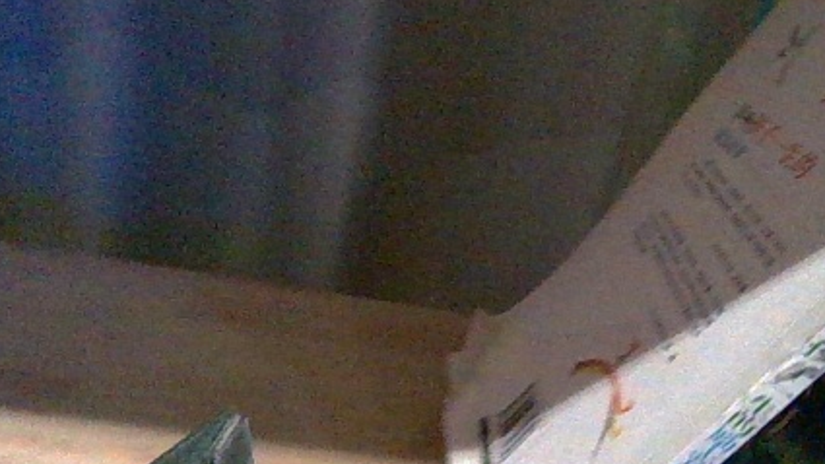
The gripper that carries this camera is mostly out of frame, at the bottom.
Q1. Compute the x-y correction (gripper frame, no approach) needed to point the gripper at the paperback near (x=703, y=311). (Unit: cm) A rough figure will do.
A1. right: 5 / down: 4

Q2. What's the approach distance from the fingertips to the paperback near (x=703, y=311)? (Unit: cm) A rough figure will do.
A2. 9

